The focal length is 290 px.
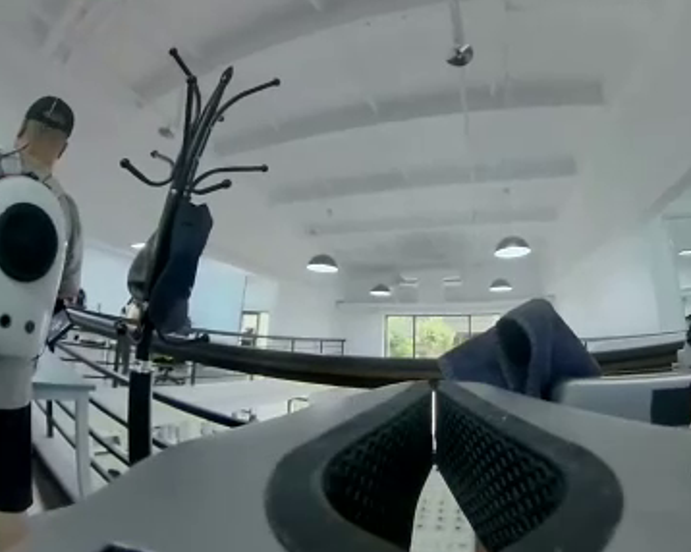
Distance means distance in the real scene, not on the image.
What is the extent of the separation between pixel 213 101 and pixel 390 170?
496.1 cm

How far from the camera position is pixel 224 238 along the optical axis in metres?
6.316

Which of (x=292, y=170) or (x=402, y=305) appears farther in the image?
(x=402, y=305)

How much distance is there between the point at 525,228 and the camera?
5.948 metres

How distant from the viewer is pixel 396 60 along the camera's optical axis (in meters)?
3.083

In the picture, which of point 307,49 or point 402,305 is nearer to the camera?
point 307,49

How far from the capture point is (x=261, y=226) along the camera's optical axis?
6.732m

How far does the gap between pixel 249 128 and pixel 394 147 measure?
8.130ft

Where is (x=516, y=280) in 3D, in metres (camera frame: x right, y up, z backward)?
(4.373, -0.196, -6.713)

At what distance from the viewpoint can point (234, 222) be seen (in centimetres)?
627.7

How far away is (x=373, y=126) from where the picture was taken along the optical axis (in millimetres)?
4270

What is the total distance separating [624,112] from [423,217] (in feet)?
15.192

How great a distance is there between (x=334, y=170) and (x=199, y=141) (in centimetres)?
511.8

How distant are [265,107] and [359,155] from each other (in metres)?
1.779

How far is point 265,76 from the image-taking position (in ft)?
11.694

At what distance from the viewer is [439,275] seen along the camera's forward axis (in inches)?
307.59

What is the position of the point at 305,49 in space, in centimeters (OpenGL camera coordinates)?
(-64.1, 272.2, -308.5)

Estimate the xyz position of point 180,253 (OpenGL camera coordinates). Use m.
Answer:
(-0.382, 0.045, -0.674)

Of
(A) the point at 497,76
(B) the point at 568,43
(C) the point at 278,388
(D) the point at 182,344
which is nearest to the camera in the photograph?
(D) the point at 182,344

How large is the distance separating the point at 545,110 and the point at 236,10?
4.304 meters

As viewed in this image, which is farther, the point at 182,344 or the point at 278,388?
the point at 278,388

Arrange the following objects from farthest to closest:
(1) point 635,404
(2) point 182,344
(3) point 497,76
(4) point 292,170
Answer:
(4) point 292,170
(3) point 497,76
(2) point 182,344
(1) point 635,404

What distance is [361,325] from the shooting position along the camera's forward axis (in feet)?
26.619
